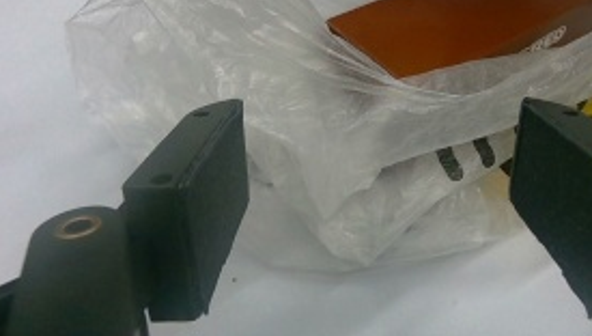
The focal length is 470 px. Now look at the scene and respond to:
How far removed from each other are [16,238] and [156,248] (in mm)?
132

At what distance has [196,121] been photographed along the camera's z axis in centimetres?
9.8

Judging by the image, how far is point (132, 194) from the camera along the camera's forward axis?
3.05 inches

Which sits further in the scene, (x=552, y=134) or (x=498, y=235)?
(x=498, y=235)

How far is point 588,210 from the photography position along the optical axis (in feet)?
0.25

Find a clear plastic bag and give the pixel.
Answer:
(326, 104)

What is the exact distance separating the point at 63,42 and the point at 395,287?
0.21 metres

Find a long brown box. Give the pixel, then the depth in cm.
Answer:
(496, 7), 18.0 cm

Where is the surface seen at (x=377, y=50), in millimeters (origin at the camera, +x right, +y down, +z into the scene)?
(29, -42, 162)

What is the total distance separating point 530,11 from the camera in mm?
178

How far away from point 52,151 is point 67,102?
0.03 metres

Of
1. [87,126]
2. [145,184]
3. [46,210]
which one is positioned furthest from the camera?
[87,126]

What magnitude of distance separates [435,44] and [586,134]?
0.305ft

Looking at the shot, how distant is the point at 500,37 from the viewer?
16.7cm

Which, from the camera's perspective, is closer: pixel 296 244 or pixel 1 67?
pixel 296 244

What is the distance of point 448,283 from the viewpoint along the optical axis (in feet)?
0.55

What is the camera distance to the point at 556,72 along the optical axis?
0.15 m

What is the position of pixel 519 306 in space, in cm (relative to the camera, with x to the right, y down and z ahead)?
(8.0, 4.9, 16.0)

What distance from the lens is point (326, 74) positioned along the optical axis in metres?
0.13
